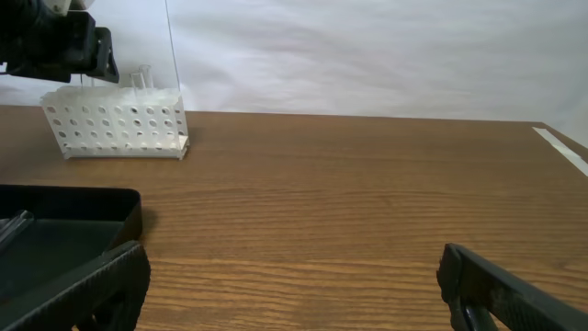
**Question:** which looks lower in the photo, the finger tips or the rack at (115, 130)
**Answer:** In the photo, the finger tips appear lower than the rack at (115, 130).

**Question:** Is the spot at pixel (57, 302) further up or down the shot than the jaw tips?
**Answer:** The spot at pixel (57, 302) is further down in the shot.

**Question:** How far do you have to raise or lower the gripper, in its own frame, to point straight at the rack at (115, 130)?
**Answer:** Move 0.084 m down.

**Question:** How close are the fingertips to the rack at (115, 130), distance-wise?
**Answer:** That's about 0.433 m.

